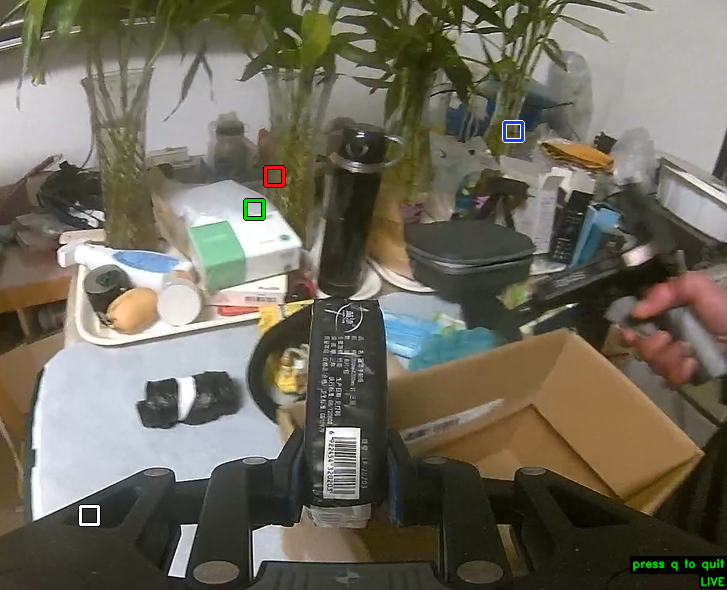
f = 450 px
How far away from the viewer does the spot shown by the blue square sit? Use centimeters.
85.0 centimeters
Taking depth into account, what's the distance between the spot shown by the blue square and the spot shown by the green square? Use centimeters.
56.7 centimeters
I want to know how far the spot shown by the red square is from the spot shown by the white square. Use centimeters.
64.0 centimeters
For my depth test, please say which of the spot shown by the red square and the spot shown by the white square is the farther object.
the spot shown by the red square
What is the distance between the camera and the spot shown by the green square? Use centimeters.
62.2 centimeters
